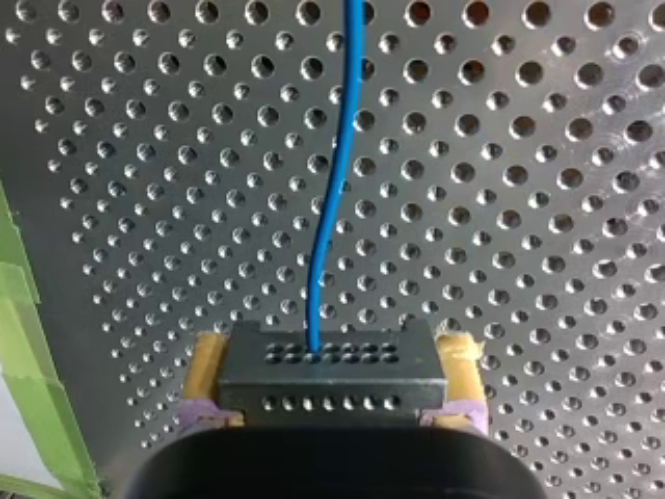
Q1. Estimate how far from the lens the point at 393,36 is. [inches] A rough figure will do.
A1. 9 in

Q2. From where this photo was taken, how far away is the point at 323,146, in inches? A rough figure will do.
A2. 10 in

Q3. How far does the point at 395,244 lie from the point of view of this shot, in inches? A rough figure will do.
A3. 11 in

